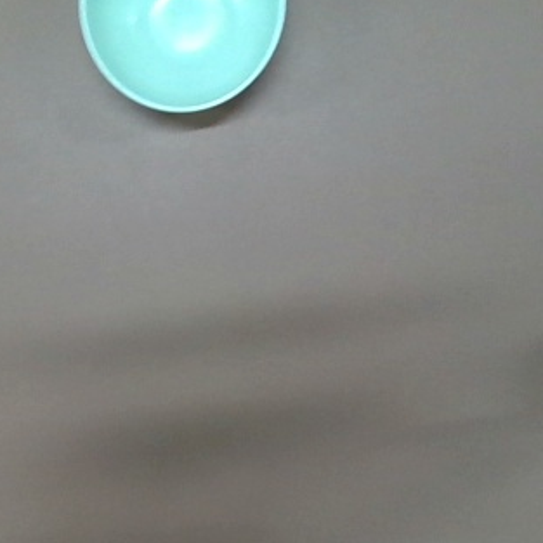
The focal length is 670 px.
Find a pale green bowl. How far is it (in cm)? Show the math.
Position in the image: (179, 9)
Edge pixels: (80, 22), (283, 22)
Apparent span = 283 − 80 = 203 px
Real span ≈ 13.6 cm
Depth = focal length × real span ÷ apparent span = 670 × 13.6 ÷ 203 = 44.9 cm
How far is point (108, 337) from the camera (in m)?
0.552
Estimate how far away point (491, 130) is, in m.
0.504
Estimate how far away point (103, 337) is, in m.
0.552
